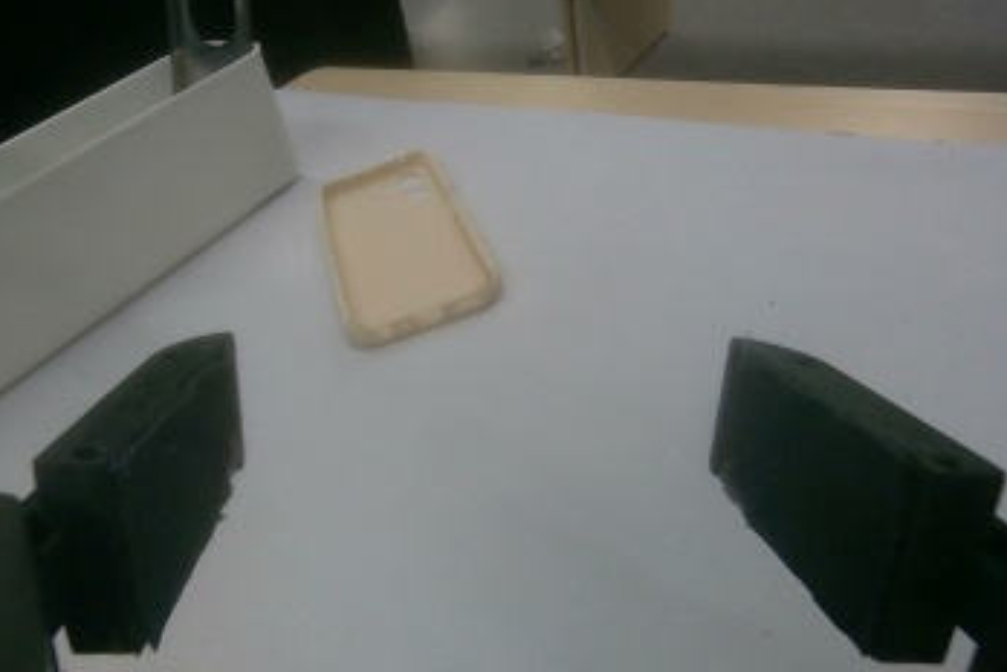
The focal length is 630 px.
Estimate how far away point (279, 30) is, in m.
1.269
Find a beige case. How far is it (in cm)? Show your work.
Location: (412, 270)
Opposite edges: (335, 271), (468, 223)
Apparent size = sqrt((468 - 335)**2 + (271 - 223)**2) = 141 px
Real size ~ 8.2 cm
Distance from the camera = focal length * real size / apparent size = 630 * 8.2 / 141 = 36.6 cm
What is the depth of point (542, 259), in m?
0.327
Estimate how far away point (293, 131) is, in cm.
53.5
